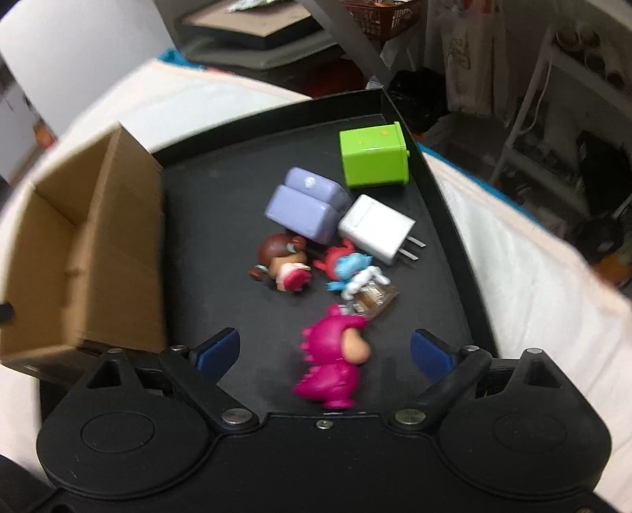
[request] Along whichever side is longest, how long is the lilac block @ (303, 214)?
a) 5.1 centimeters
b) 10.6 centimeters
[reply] a) 5.1 centimeters
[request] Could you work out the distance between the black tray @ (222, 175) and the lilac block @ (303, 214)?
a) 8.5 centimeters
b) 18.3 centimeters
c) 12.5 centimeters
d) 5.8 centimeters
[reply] c) 12.5 centimeters
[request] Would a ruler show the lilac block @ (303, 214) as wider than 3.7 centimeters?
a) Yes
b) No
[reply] b) No
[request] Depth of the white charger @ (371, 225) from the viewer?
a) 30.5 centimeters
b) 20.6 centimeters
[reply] b) 20.6 centimeters
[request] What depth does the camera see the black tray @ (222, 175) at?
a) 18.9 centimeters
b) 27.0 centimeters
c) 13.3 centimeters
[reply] b) 27.0 centimeters
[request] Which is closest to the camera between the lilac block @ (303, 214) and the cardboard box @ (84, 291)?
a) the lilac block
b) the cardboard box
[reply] b) the cardboard box
